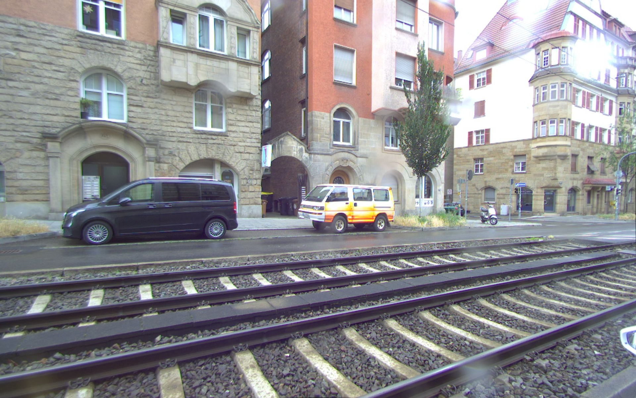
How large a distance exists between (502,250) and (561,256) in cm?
184

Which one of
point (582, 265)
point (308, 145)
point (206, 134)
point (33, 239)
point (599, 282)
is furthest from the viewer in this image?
point (308, 145)

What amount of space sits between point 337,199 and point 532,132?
29819mm

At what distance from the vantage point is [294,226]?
45.9ft

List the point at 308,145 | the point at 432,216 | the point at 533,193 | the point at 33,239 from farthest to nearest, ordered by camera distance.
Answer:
the point at 533,193 > the point at 308,145 > the point at 432,216 > the point at 33,239

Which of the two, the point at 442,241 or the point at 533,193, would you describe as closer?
the point at 442,241

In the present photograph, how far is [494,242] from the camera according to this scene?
35.7 feet

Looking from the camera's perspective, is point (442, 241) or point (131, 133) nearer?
point (442, 241)

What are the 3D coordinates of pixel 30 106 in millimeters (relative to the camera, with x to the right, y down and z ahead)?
(-10439, -3281, 11750)

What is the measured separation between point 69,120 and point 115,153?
189 cm

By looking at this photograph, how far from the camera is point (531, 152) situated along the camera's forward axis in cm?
3319

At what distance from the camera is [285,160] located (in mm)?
20676

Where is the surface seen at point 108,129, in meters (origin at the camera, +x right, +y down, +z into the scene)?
(-8.46, -2.74, 13.02)

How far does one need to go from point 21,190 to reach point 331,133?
16308 mm

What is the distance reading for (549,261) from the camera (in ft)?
25.8

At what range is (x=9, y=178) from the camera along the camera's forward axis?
1156cm

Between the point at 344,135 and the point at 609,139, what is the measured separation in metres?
37.8

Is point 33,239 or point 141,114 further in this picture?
point 141,114

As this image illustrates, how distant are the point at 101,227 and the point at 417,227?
1254cm

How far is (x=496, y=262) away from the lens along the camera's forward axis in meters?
7.33

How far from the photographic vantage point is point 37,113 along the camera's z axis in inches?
468

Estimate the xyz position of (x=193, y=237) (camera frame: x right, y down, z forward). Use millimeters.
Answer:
(-3970, 1098, 10235)

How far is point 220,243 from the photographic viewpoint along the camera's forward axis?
10.7 m
